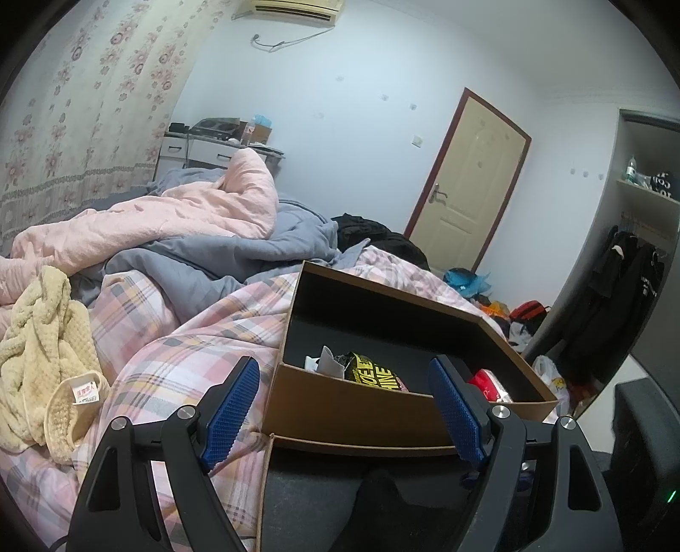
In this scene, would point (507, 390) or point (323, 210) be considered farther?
point (323, 210)

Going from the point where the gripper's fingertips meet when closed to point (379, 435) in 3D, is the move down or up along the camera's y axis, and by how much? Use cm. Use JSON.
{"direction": "down", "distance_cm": 8.3}

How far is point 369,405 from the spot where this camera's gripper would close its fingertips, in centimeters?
6.1

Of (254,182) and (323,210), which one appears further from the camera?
(323,210)

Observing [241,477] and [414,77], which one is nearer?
[241,477]

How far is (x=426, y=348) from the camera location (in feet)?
1.32

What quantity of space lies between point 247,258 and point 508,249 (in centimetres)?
237.1

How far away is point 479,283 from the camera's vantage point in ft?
6.93

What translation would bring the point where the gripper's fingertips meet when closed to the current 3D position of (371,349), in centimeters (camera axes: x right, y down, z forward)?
(3.9, 5.0, 21.8)

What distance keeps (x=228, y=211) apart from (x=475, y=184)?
2303 millimetres

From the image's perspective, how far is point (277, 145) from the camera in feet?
6.03

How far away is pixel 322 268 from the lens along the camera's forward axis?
345 mm

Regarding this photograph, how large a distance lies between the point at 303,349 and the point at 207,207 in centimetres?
37.1

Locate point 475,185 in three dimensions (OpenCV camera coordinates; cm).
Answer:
(123.2, -94.0, 207.2)

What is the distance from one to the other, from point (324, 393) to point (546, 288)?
6.738 ft

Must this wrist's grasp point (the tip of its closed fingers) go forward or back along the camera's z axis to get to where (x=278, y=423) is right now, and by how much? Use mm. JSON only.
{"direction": "forward", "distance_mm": 38}

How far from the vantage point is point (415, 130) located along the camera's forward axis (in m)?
1.85

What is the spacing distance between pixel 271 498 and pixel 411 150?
2305 mm

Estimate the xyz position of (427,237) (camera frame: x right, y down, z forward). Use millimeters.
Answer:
(777, -457, 2280)

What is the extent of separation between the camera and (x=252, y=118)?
1508 millimetres

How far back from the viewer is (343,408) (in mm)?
166

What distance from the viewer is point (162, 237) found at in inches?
12.14

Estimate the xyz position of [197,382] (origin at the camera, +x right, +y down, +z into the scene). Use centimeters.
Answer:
(-11.1, 7.3, 16.8)

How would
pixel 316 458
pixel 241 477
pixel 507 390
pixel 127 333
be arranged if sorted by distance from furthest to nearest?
pixel 507 390
pixel 127 333
pixel 316 458
pixel 241 477

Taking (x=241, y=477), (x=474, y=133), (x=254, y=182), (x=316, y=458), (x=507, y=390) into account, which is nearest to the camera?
(x=241, y=477)

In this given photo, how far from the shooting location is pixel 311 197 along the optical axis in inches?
81.27

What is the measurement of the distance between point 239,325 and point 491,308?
2.12m
